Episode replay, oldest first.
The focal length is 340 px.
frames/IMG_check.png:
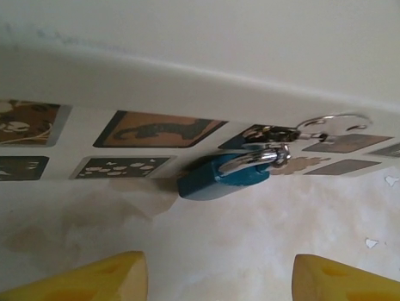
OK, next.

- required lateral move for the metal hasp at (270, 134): right
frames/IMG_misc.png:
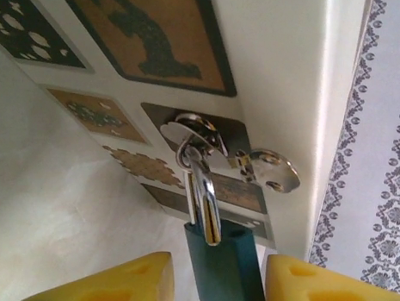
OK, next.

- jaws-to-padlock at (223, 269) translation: 0.1 centimetres right, 0.5 centimetres up, 0.4 centimetres back
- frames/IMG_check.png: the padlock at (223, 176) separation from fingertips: 2.9 centimetres
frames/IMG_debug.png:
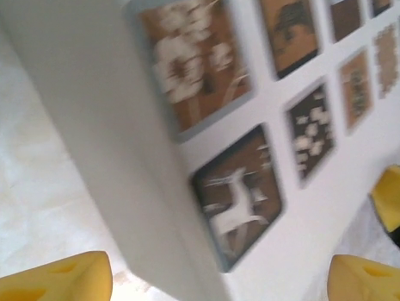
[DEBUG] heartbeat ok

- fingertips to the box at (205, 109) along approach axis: 2.6 centimetres
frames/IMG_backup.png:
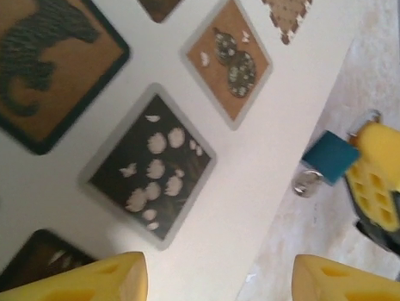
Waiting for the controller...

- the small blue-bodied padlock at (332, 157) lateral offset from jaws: 6.5 centimetres right
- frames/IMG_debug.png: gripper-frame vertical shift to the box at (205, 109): 3.8 centimetres up
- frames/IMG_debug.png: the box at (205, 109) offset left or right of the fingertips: 0.4 centimetres left
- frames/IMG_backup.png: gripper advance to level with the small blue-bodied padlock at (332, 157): 10.3 centimetres
